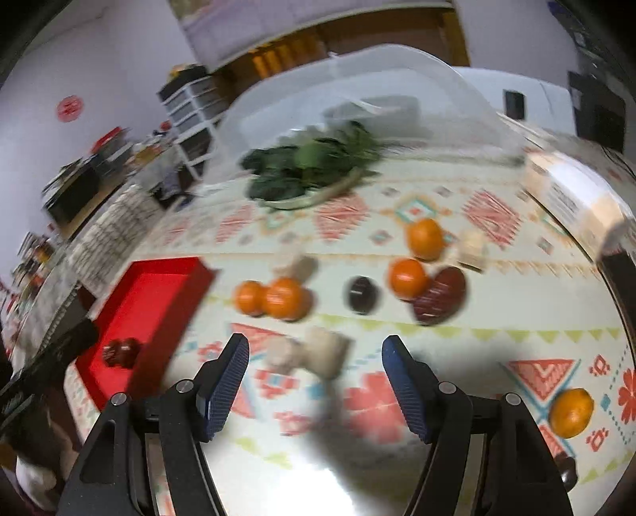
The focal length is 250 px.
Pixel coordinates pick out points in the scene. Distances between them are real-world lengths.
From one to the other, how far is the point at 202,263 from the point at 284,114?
403 millimetres

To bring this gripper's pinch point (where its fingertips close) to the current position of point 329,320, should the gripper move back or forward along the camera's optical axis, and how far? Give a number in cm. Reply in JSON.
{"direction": "forward", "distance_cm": 7.2}

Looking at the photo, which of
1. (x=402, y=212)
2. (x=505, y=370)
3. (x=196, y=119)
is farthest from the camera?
(x=196, y=119)

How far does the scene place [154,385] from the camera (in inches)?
7.92

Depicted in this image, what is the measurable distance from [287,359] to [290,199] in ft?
0.738

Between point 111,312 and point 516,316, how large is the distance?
0.556m

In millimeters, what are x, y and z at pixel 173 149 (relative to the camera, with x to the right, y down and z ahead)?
(-978, -870, 1334)

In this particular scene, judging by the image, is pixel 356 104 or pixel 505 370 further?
pixel 356 104

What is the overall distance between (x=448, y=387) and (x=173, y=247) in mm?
470

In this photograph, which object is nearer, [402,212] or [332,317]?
[332,317]

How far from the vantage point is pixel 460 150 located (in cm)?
28.3

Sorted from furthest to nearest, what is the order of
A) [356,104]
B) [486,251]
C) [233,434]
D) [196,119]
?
[196,119]
[356,104]
[486,251]
[233,434]

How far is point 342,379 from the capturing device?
0.535 ft

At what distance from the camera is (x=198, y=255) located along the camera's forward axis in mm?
350

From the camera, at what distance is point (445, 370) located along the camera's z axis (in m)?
0.141

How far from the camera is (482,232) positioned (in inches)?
7.96

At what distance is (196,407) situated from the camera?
0.212ft

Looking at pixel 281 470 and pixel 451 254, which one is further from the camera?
pixel 451 254

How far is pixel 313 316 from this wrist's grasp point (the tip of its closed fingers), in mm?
80

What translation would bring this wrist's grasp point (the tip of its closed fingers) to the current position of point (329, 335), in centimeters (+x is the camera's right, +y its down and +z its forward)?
(0.9, 0.6, 3.3)

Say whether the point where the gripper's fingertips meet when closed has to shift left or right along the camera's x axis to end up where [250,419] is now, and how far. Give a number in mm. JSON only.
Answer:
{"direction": "left", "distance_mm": 51}

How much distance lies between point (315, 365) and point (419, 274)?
0.099 metres

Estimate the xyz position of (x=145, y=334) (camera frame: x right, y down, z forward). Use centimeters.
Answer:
(-22.9, 8.2, 26.7)

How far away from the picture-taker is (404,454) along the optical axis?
11.4 cm

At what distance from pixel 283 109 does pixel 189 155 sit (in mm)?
1325

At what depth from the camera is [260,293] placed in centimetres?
21.6

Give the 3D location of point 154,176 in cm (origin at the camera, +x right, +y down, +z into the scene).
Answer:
(-103.3, -63.1, 124.4)
